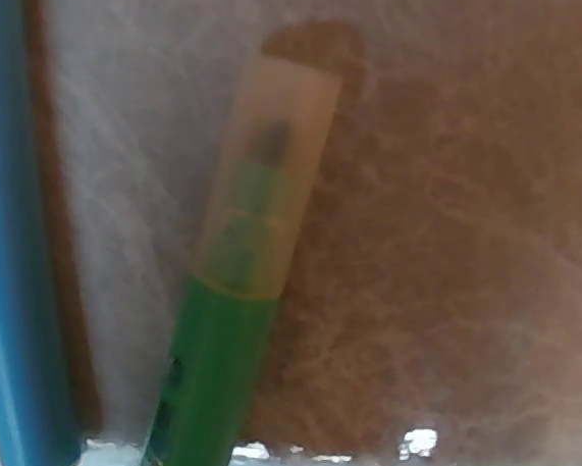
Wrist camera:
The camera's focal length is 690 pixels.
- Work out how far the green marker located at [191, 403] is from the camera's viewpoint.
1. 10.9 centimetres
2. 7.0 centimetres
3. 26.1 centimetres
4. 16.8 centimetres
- 1.
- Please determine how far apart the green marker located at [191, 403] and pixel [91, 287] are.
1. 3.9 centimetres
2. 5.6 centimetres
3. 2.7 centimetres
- 3.
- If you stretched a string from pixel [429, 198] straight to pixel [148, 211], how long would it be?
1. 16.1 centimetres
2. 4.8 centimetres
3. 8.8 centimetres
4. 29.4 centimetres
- 2.
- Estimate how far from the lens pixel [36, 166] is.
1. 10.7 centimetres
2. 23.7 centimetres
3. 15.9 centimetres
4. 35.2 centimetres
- 1.
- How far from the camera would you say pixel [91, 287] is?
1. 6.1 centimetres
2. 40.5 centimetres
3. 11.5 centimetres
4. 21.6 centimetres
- 3.
